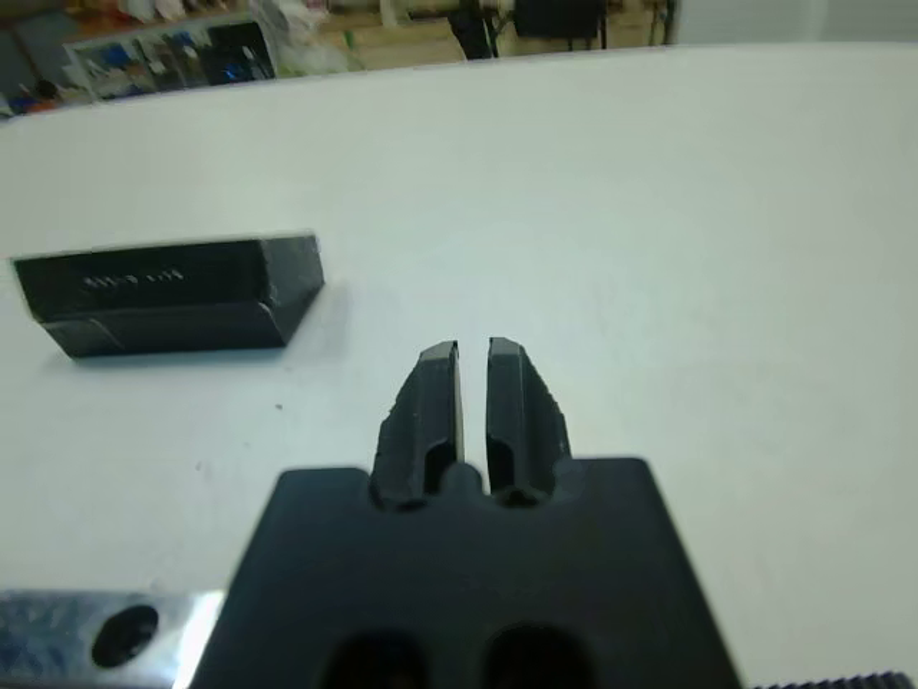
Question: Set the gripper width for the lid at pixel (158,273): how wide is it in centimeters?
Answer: 5.5 cm

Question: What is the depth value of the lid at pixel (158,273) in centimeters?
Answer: 20.1 cm

